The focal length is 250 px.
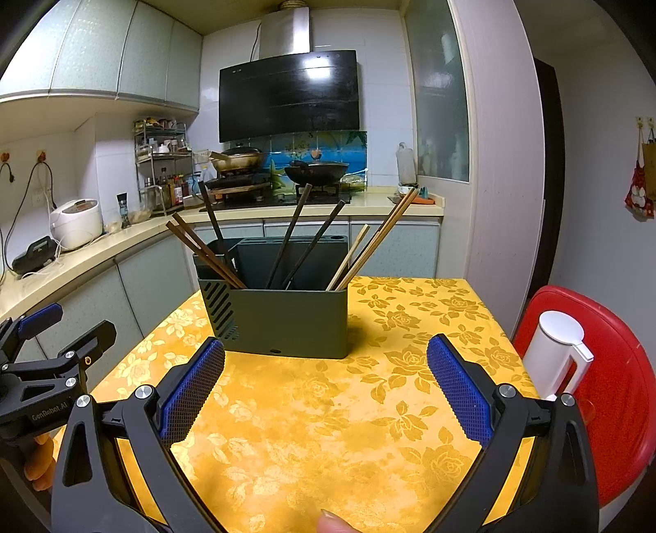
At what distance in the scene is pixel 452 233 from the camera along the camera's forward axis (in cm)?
85.3

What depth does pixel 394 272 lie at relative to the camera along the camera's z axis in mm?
1073

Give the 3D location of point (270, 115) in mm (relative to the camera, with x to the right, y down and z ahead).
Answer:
(-316, -886, 1233)

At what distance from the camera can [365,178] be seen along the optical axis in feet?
4.775

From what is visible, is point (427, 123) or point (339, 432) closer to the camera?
point (339, 432)

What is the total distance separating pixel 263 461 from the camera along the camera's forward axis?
200 mm

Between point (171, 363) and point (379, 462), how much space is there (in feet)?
1.093

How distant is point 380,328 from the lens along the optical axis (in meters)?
0.419

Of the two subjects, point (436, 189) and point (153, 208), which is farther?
point (153, 208)

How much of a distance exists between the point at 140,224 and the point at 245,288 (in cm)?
115.9

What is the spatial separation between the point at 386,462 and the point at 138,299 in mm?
1011

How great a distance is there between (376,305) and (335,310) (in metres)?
0.190

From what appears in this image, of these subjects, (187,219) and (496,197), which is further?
(187,219)

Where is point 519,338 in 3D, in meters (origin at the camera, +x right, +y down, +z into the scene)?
(0.602, 0.215, 0.593)

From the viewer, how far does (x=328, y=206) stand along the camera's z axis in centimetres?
101.4

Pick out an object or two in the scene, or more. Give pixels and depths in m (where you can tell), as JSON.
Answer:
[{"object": "dark green utensil holder", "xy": [283, 320], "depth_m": 0.333}, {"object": "yellow flowered tablecloth", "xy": [328, 410], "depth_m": 0.268}, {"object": "white lidded cup", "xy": [554, 353]}, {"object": "red plastic stool", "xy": [607, 390]}]

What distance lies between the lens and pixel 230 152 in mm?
1133

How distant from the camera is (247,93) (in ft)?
3.869
